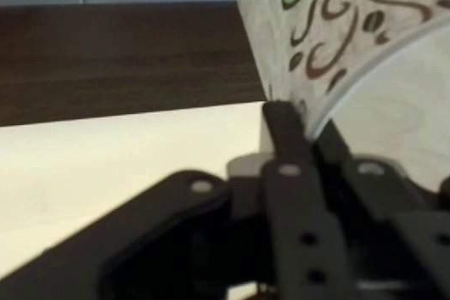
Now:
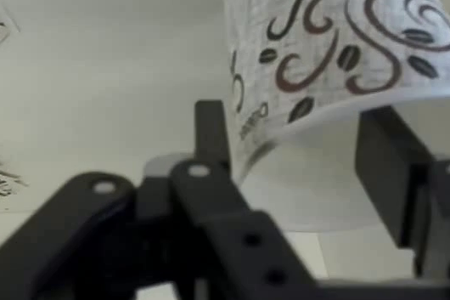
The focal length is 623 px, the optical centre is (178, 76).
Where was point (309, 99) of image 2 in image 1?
moved
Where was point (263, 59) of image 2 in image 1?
moved
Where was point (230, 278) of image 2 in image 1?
on the gripper
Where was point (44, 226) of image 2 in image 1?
on the gripper
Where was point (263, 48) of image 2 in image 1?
moved
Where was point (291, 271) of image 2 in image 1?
on the gripper
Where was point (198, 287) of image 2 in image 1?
on the gripper
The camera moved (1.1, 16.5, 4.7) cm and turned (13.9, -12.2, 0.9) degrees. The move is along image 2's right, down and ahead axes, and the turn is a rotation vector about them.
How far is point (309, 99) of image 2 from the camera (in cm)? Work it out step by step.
Same point in image 1: it moved, so can't triangulate
Depth: about 15.6 cm
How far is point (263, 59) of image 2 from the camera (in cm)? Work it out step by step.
Same point in image 1: it moved, so can't triangulate
Depth: about 17.5 cm
